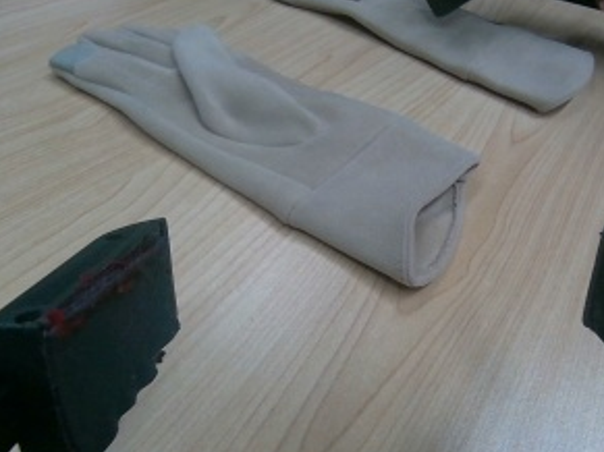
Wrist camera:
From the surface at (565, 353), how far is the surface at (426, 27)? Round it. about 23 cm
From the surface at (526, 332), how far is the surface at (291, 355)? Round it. about 8 cm
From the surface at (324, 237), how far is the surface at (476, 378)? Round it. about 7 cm
